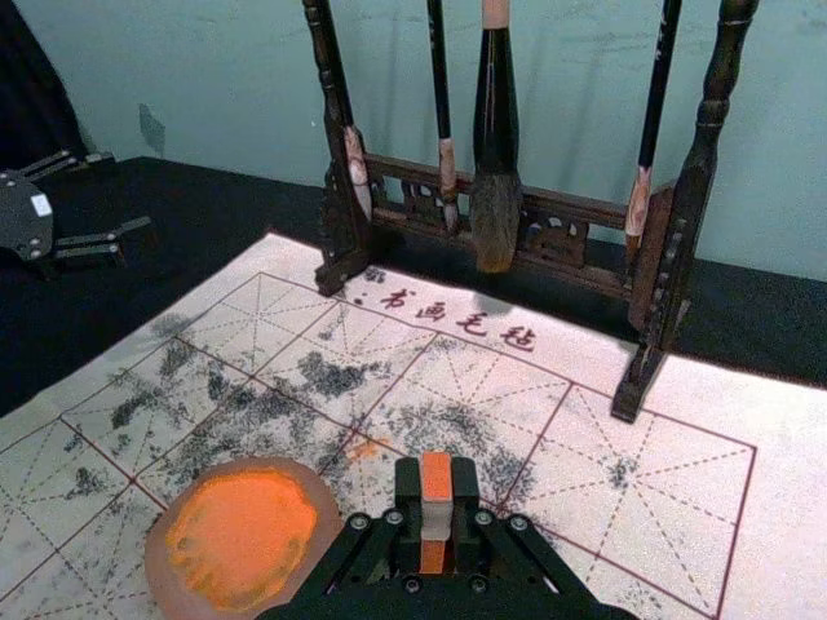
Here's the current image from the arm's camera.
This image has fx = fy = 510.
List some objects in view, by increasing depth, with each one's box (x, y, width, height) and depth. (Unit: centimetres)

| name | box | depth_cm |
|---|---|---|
| white calligraphy felt mat | [0, 235, 827, 385] | 24.9 |
| orange paint dish | [146, 459, 195, 161] | 25.4 |
| calligraphy brush | [625, 0, 56, 269] | 25.8 |
| calligraphy brush | [470, 0, 52, 273] | 28.7 |
| dark wooden brush rack | [304, 0, 455, 422] | 31.6 |
| calligraphy brush | [426, 0, 33, 235] | 32.1 |
| calligraphy brush | [317, 0, 55, 222] | 35.9 |

